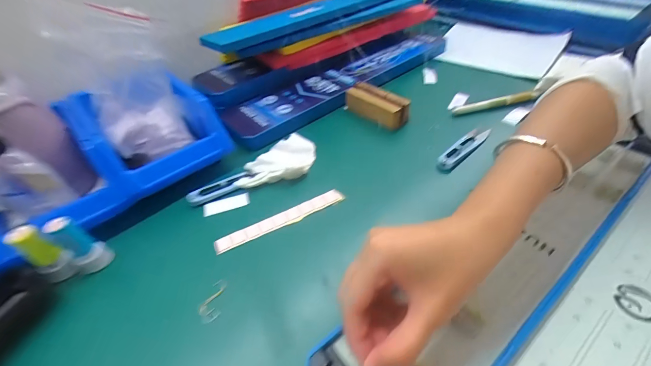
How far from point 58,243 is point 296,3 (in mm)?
462

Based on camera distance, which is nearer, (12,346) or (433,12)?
(12,346)

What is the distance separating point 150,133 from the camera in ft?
1.17

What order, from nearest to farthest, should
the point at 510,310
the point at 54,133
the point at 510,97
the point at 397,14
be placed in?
the point at 510,310, the point at 54,133, the point at 510,97, the point at 397,14

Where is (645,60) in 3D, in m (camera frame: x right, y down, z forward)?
(0.262, -0.100, 0.249)

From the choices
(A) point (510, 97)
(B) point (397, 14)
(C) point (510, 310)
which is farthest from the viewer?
(B) point (397, 14)

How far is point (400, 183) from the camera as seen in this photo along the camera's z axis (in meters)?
0.53

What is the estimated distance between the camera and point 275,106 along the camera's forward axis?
444 mm

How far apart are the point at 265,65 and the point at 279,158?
0.19 metres

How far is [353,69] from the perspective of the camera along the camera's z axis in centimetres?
52.4

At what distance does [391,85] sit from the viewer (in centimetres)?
52.4

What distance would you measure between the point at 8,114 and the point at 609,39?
2.763ft

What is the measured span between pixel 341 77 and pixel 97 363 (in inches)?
18.62

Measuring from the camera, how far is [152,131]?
35.8 cm

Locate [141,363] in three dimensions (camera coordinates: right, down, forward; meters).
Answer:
(-0.186, 0.183, 0.308)

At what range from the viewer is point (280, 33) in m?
0.43

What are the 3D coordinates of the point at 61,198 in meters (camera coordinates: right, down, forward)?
(-0.263, 0.015, 0.304)

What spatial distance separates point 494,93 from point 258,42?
0.43 metres

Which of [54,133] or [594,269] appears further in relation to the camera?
[54,133]

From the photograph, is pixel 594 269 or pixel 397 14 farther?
pixel 397 14

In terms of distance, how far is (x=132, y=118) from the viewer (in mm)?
393

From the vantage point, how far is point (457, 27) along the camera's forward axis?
0.65 metres

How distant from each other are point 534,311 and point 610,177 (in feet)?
0.68
